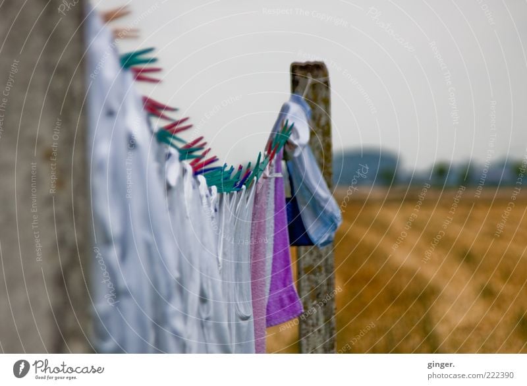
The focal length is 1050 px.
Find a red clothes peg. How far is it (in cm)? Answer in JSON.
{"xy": [157, 104], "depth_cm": 197.9}
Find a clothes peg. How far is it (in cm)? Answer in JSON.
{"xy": [136, 58], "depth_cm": 190.8}
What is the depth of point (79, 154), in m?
1.56
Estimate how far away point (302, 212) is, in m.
2.81
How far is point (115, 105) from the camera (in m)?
1.84
